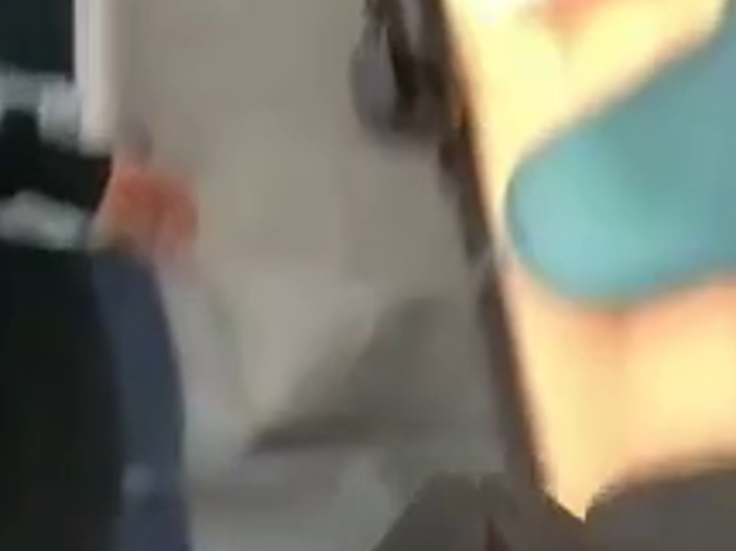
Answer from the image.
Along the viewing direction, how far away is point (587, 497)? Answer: Approximately 0.471 m.
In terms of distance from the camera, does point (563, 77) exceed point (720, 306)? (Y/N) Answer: Y.
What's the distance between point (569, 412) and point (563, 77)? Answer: Approximately 0.151 m.
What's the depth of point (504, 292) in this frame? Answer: Approximately 0.517 m.
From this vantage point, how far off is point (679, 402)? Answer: Approximately 0.443 m.
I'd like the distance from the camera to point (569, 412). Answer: Approximately 0.482 m.
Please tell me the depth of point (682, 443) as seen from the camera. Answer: Approximately 0.440 m.
